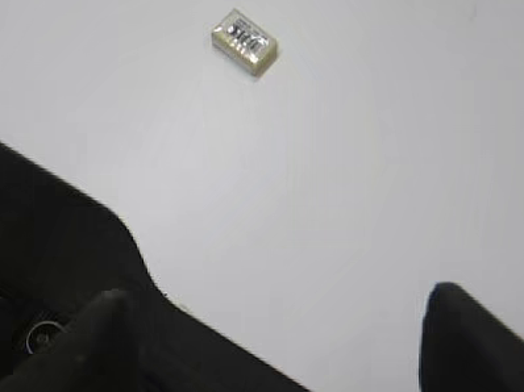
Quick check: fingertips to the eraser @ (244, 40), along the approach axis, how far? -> 25.7 cm
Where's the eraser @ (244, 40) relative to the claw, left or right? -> left
